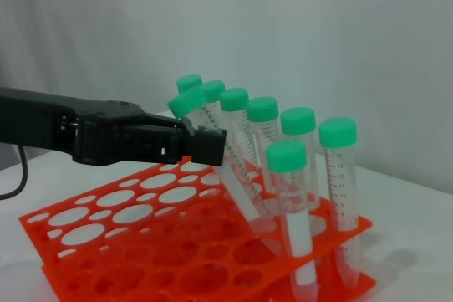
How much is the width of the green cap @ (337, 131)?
20 millimeters.
